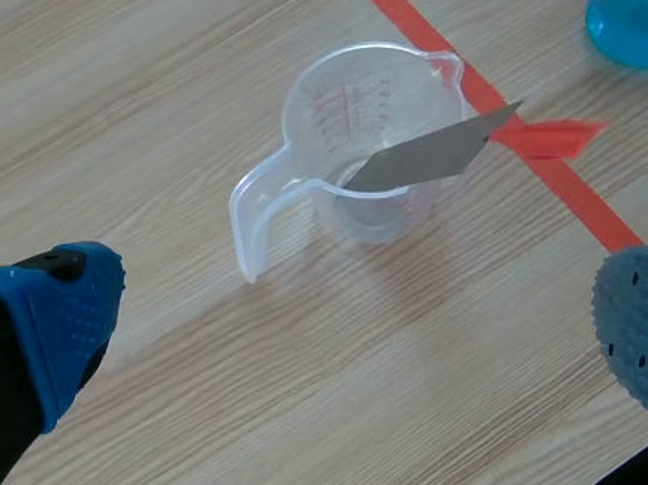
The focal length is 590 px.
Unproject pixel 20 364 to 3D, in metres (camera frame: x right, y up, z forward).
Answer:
(-0.046, -0.018, 0.086)

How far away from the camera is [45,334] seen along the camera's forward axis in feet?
0.297

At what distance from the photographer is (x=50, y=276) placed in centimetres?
9.2

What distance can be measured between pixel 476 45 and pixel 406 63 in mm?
128

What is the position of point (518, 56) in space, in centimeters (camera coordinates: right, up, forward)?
(13.5, 12.9, 42.1)

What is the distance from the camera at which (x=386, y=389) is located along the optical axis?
335 millimetres

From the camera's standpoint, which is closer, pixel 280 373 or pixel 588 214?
pixel 280 373

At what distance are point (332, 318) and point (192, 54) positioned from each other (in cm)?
23.2

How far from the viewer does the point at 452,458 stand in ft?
1.040

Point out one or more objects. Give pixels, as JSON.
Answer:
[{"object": "beaker", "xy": [368, 132]}]

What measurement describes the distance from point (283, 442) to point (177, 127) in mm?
230

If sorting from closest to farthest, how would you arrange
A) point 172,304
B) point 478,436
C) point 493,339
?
point 478,436 → point 493,339 → point 172,304

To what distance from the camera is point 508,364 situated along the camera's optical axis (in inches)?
13.20

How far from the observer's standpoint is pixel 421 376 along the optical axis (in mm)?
336

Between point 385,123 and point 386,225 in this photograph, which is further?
point 385,123

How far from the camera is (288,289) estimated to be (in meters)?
0.363

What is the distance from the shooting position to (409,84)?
33.6cm

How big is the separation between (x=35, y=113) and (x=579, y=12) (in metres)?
0.402
